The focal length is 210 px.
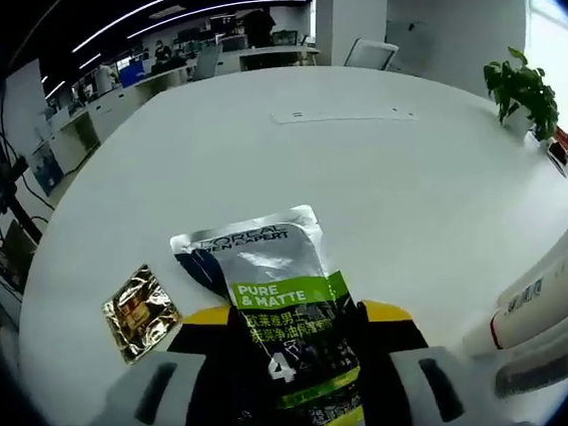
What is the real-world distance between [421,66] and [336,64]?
1.254m

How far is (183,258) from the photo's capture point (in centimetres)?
13.1

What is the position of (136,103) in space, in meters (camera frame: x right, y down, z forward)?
(-1.613, -1.151, 1.641)

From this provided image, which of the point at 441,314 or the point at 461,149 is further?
the point at 461,149

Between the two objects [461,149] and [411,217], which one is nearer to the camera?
[411,217]

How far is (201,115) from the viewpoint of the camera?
360 mm

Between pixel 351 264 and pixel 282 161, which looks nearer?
pixel 351 264

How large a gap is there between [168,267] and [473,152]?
44.8cm

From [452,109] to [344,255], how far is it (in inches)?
23.00

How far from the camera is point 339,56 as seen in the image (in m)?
1.977

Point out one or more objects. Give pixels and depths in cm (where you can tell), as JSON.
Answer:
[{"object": "white table", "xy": [353, 179], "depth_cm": 20.1}, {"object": "gold foil sachet", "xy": [140, 312], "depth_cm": 11.9}, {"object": "potted plant", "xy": [520, 89]}]

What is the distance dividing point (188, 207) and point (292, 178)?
0.105 m

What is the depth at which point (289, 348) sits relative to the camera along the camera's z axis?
91 millimetres

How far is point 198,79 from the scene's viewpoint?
147.4cm

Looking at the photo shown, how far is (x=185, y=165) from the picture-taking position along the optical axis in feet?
0.791

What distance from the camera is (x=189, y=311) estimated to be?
4.86 inches

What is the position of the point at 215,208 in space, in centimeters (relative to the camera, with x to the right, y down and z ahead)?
(-6.2, -0.3, 18.6)

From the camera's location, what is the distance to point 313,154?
0.235 meters
